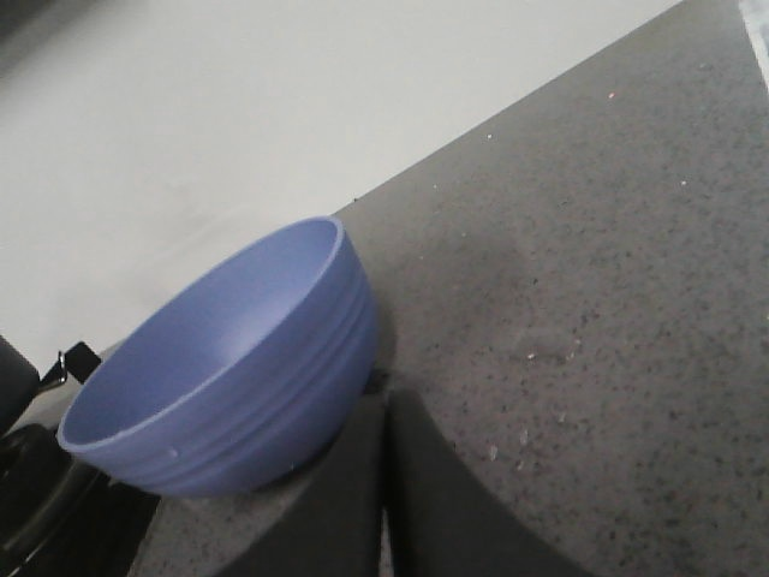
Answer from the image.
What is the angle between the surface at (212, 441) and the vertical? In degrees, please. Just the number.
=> 15
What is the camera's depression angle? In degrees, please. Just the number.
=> 23
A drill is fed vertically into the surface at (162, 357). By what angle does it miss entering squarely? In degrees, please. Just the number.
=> 75
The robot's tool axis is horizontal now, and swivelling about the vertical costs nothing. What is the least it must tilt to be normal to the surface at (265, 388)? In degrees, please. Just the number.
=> 14
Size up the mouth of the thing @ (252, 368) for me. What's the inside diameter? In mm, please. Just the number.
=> 155
